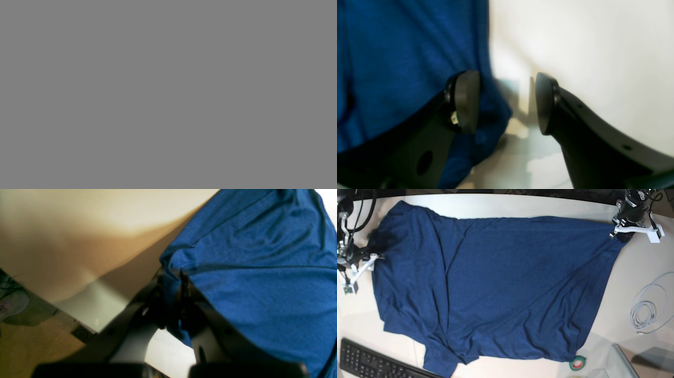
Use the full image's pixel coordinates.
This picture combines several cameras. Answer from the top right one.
Measured in 3D, the distance from the spot at pixel (633, 49) to the blue cloth at (389, 52) is 23 cm.
Measured from the camera, the blue cloth at (389, 52) is 11 cm away.
Of the spot at pixel (561, 22) and the spot at pixel (629, 88), the more remote from the camera is the spot at pixel (629, 88).
The range from the camera to the spot at pixel (432, 145) is 7 cm.
Of the spot at pixel (401, 17) and the spot at pixel (633, 49), the more remote from the camera is the spot at pixel (633, 49).
